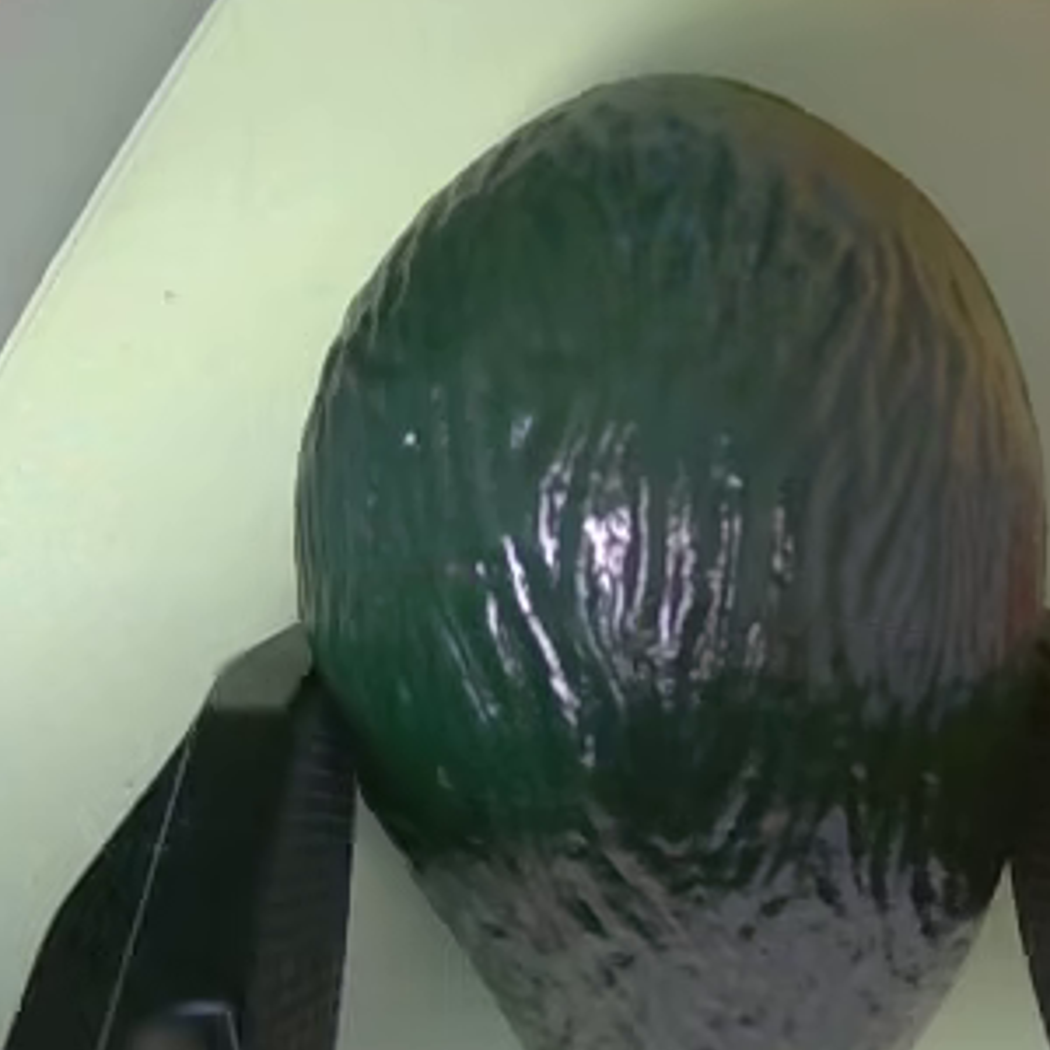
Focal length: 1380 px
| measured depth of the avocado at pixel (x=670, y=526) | 101 mm. |
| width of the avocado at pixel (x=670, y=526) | 64 mm. |
